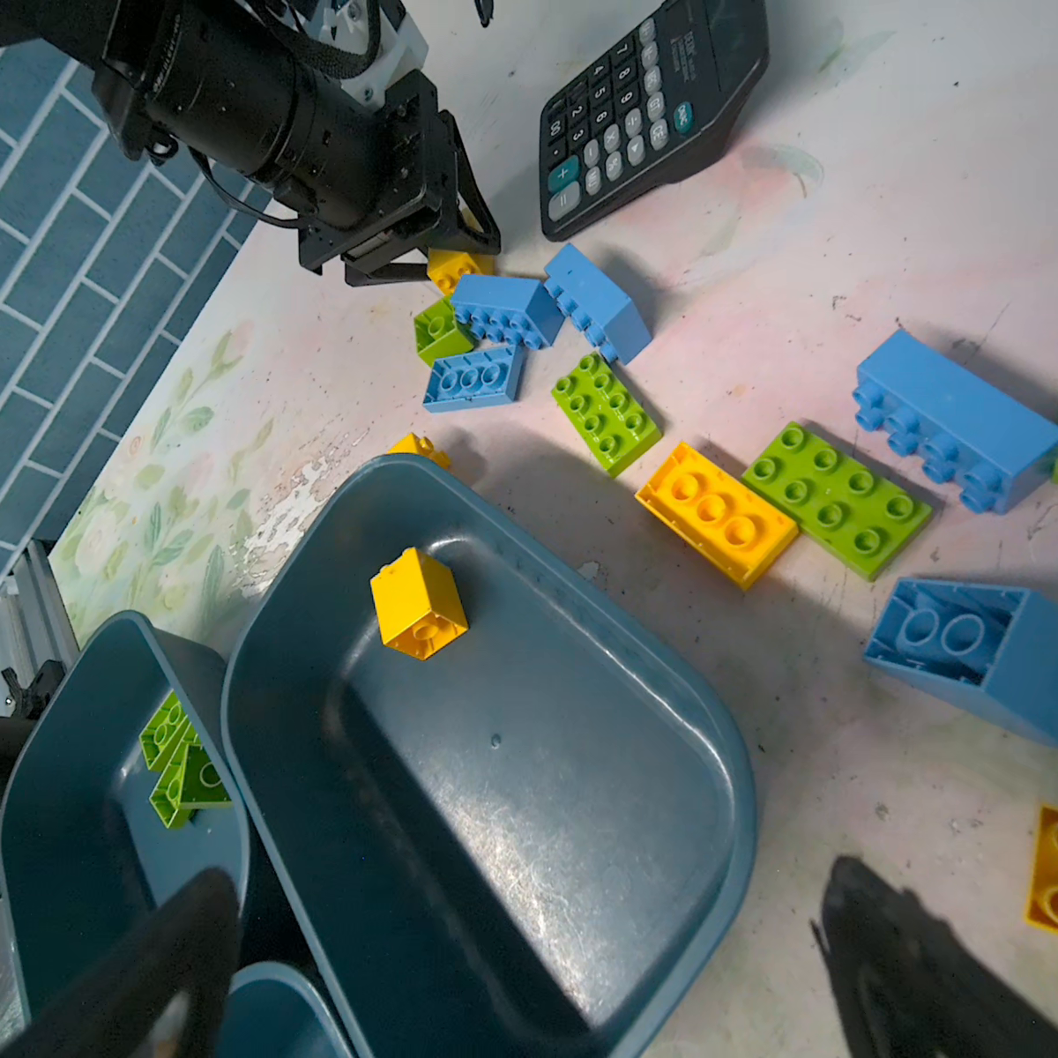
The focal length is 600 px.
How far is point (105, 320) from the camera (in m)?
0.636
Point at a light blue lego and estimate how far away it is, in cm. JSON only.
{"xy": [977, 438], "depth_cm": 19.7}
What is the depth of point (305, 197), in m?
0.282
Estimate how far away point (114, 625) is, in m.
0.381
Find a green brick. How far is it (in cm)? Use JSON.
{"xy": [853, 512], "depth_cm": 22.8}
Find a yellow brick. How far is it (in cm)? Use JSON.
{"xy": [419, 607], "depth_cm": 29.2}
